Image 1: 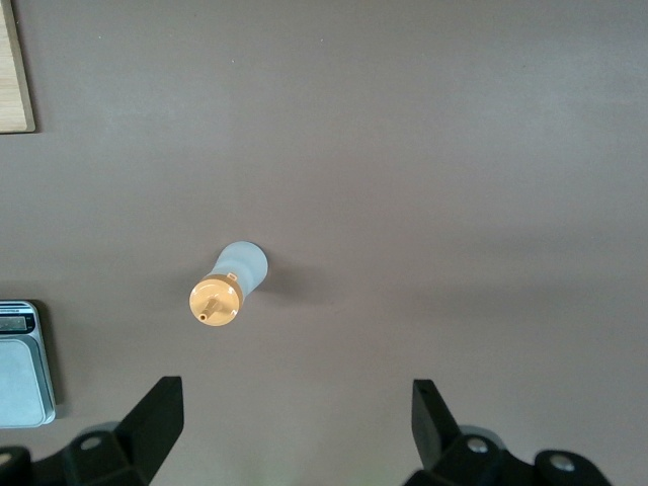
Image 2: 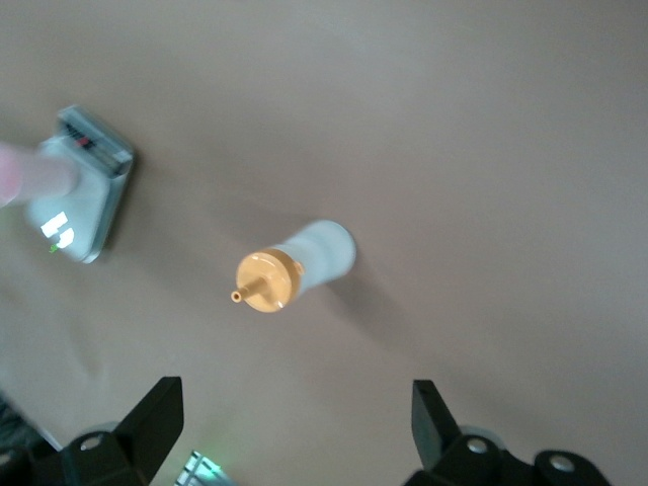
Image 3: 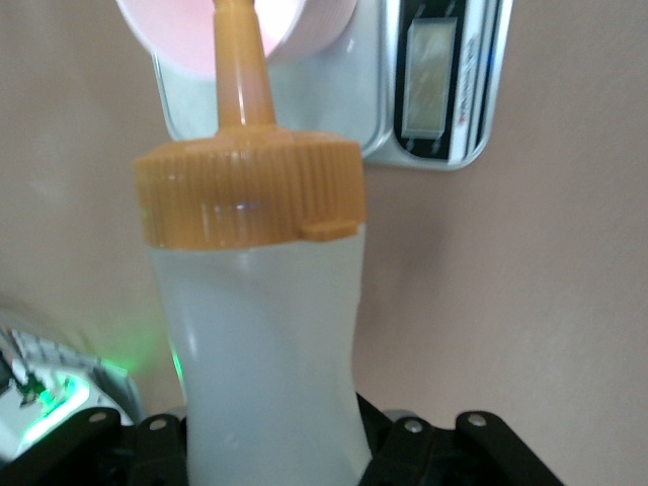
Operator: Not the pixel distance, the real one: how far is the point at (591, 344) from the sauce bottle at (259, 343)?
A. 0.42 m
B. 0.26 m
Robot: B. 0.26 m
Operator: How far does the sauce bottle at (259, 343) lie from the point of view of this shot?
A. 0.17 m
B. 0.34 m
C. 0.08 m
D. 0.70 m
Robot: C. 0.08 m
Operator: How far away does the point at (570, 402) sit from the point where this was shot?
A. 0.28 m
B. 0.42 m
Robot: A. 0.28 m
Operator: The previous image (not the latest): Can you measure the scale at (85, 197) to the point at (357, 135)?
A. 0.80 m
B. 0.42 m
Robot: B. 0.42 m
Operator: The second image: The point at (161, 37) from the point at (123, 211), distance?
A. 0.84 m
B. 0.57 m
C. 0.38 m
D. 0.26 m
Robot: D. 0.26 m
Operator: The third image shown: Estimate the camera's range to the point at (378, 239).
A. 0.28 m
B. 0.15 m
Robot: A. 0.28 m
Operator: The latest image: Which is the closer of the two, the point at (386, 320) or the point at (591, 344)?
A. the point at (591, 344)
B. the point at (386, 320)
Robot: A. the point at (591, 344)
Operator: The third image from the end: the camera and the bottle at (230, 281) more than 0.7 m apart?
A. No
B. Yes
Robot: A. No
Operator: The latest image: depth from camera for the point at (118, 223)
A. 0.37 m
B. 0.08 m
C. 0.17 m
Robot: A. 0.37 m
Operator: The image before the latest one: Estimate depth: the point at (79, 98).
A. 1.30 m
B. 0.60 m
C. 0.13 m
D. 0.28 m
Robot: B. 0.60 m
